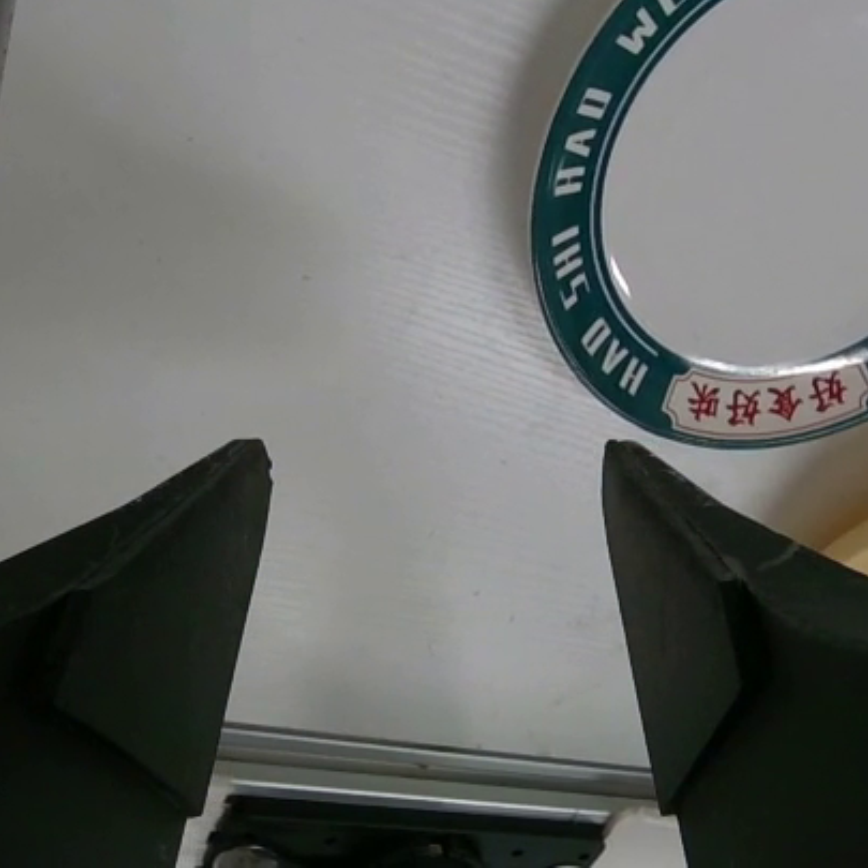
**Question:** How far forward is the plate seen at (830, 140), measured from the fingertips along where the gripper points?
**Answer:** 125 mm

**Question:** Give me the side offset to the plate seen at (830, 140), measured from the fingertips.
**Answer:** 115 mm right

